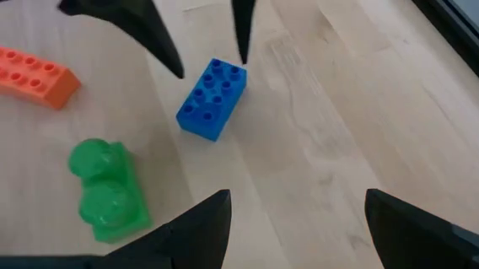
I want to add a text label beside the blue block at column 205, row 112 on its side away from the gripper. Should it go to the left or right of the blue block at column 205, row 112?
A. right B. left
B
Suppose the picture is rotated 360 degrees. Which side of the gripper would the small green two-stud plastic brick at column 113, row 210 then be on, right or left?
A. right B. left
B
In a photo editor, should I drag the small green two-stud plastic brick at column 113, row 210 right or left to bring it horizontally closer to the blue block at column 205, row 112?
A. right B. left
A
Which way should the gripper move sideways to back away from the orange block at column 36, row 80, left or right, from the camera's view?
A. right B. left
A
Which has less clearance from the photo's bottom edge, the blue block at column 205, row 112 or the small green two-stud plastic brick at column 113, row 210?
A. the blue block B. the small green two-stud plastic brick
B
